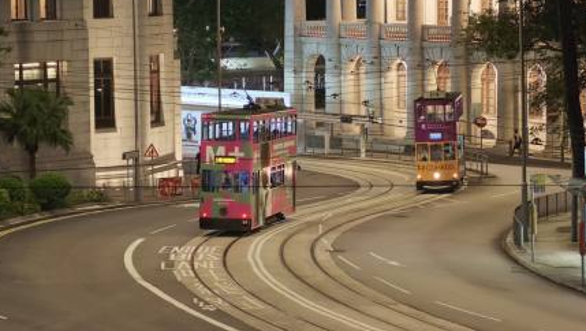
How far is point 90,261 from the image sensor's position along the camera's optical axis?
57.1 m

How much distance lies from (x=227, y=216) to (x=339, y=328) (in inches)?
776

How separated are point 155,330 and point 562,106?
1274 inches

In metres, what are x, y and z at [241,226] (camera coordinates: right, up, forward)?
(-2.01, -2.36, 64.12)

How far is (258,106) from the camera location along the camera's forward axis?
6486 cm

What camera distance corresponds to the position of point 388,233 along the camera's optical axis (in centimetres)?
6684

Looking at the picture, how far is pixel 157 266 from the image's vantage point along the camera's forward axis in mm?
56475

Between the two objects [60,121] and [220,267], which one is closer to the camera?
[220,267]

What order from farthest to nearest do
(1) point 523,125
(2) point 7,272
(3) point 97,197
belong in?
(3) point 97,197 > (1) point 523,125 > (2) point 7,272

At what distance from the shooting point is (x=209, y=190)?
209 feet

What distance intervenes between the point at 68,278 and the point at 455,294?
41.1ft

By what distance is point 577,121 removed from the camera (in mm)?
63956

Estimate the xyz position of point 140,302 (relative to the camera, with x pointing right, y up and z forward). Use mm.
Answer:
(-4532, -4068, 49104)

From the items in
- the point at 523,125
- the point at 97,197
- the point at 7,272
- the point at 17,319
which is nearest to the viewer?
the point at 17,319

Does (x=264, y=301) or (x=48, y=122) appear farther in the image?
(x=48, y=122)

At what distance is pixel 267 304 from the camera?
160 ft

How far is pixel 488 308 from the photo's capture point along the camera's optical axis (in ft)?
159

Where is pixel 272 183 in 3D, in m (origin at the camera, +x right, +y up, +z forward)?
(-0.82, -0.74, 65.90)

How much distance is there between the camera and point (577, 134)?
63.8 m

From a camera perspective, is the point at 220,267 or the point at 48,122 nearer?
the point at 220,267

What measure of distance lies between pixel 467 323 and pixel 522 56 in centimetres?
2207

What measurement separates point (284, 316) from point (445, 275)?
9.91 meters

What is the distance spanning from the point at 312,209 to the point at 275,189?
8.01 metres
